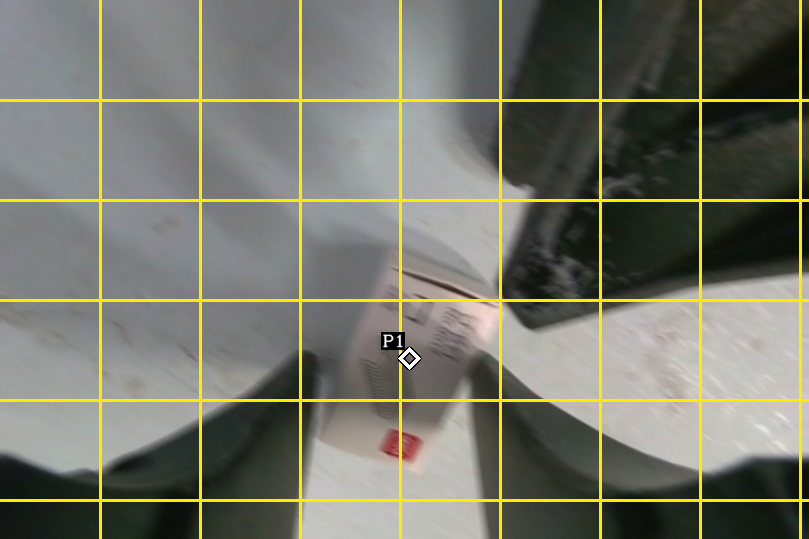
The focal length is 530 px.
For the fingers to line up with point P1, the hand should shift 0.5cm right.
